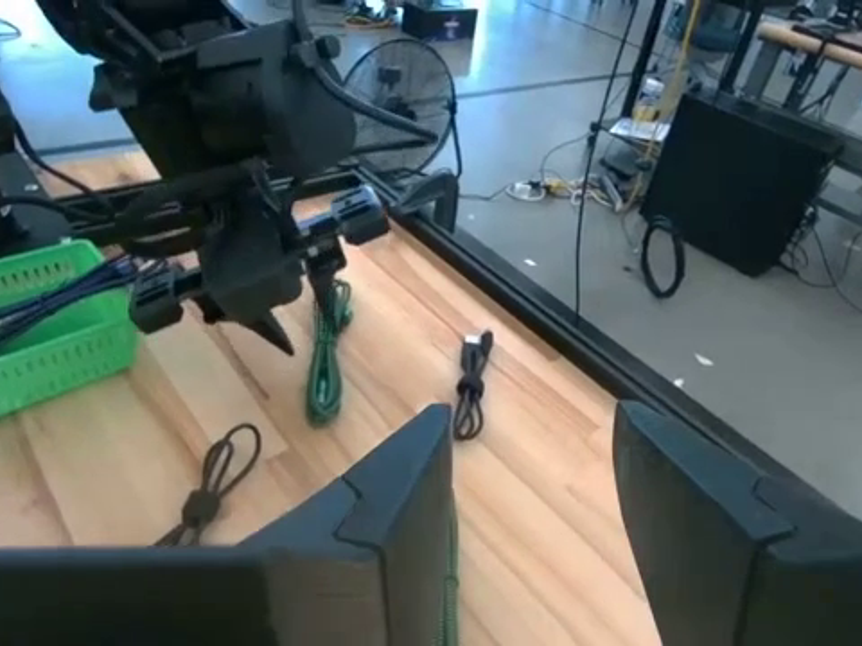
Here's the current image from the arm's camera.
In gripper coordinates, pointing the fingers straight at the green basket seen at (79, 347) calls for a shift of 28.8 centimetres left and 9.8 centimetres down.
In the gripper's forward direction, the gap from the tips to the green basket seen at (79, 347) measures 27.2 centimetres.
